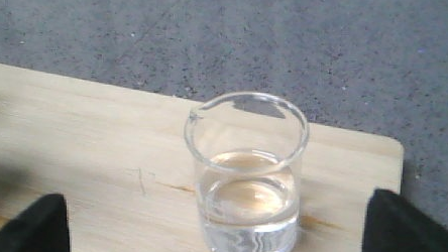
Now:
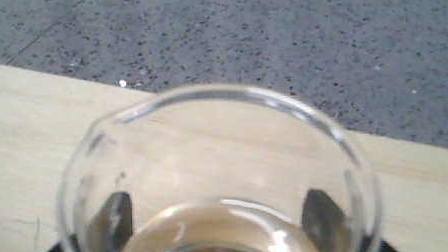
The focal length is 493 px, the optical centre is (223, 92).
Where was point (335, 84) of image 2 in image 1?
[315, 98]
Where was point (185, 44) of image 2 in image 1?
[214, 71]
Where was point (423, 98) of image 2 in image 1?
[371, 107]
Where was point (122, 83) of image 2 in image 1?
[174, 96]
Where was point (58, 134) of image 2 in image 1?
[142, 124]
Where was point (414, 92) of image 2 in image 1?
[366, 103]
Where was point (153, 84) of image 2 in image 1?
[195, 96]
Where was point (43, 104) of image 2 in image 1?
[131, 107]
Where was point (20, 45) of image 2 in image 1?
[102, 70]
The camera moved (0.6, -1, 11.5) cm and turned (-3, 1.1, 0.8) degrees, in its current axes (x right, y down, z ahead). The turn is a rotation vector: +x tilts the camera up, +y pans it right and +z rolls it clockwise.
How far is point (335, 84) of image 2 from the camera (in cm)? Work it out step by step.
Match in image 1: (315, 98)
Lens distortion: small
With the camera's turn undone = (315, 98) rotated by (3, -1.1, -0.8) degrees = (305, 71)
Disparity in x = 305 - 335 = -30 px
Pixels from centre = 305 - 223 = 82 px
Depth = (focal length * move right - pixels from centre * move ahead) / disparity = (493 * 0.6 - 82 * 11.5) / (-30) = (295.8 - 943) / (-30) = -647.2 / (-30) = 21.6 cm
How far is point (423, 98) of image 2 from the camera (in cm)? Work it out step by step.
Match in image 1: (371, 107)
Lens distortion: small
With the camera's turn undone = (371, 107) rotated by (3, -1.1, -0.8) degrees = (361, 79)
Disparity in x = 361 - 423 = -62 px
Pixels from centre = 361 - 223 = 138 px
Depth = (focal length * move right - pixels from centre * move ahead) / disparity = (493 * 0.6 - 138 * 11.5) / (-62) = (295.8 - 1587) / (-62) = -1291.2 / (-62) = 20.8 cm
